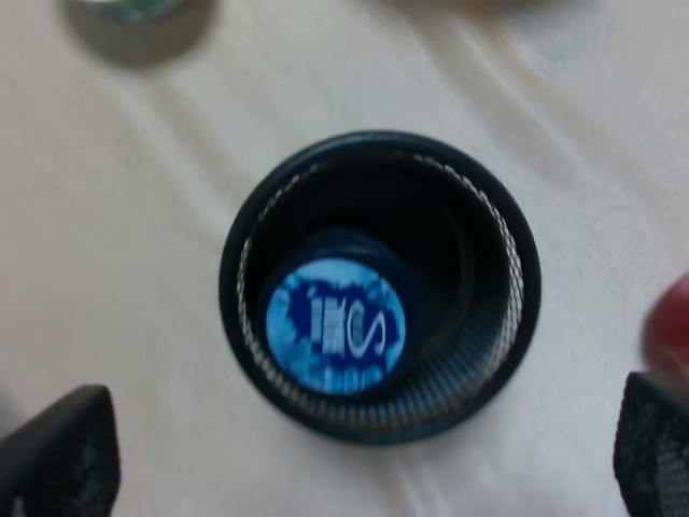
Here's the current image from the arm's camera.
[INFO] camera range to the little jar near (334, 324): 18 centimeters.
[INFO] distance between the little jar near (334, 324) and the surface at (370, 252): 2 centimeters.
[INFO] depth of the surface at (120, 203): 27 centimeters.
[INFO] closer one (the surface at (370, 252), the surface at (378, 502)): The surface at (378, 502).
[INFO] depth of the surface at (376, 105): 27 centimeters.
